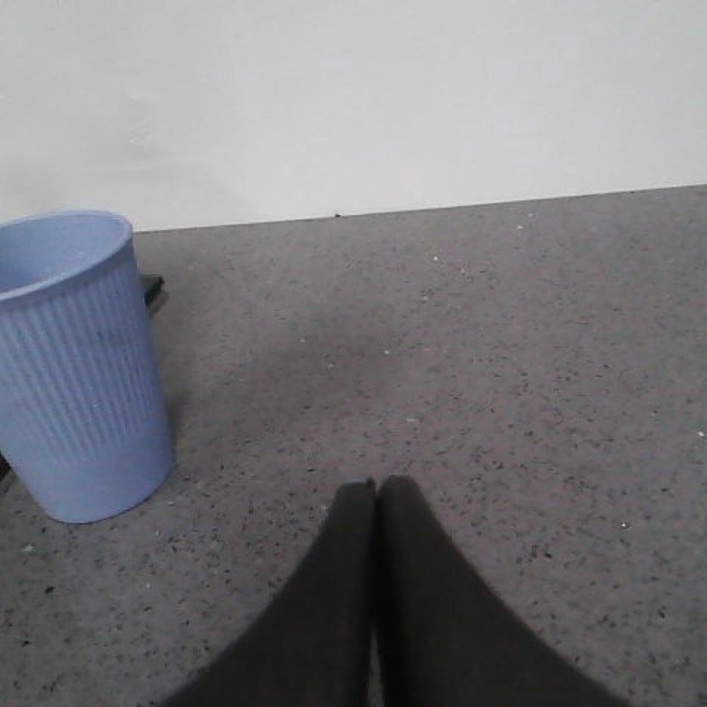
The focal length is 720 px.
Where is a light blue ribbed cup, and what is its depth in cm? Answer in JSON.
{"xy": [28, 310], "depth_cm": 23.4}
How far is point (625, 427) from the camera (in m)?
0.301
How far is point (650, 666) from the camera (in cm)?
20.9
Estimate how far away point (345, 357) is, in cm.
38.0
